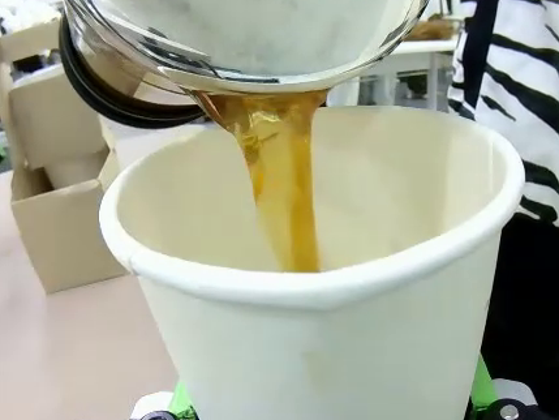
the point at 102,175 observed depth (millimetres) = 375
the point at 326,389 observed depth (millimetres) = 67
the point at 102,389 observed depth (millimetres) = 278
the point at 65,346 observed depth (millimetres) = 319
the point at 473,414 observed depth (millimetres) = 98
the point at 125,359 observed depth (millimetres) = 302
